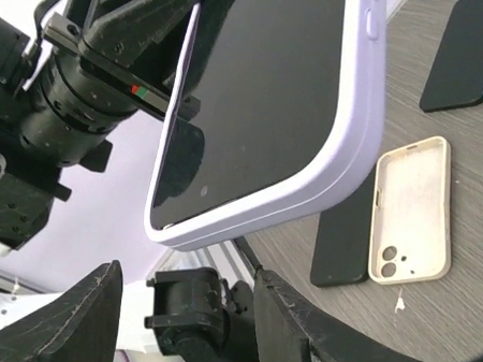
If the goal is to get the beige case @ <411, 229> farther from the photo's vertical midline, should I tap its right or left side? left
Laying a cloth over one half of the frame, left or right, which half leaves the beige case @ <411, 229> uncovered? left
